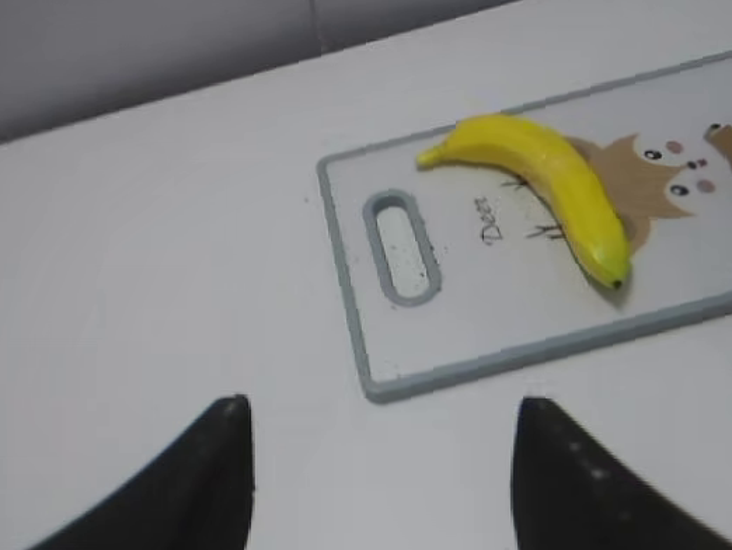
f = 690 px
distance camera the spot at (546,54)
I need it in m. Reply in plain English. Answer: 0.592 m, roughly.
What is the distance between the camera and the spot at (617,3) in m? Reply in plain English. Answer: Looks like 0.619 m.
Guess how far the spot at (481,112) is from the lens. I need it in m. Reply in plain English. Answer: I'd estimate 0.561 m.
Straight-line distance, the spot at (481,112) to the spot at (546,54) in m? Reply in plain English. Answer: Somewhere around 0.090 m.
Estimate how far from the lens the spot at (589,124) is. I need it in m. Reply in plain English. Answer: It's about 0.520 m away.
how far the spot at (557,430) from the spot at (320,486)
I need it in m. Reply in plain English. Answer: They're about 0.300 m apart.
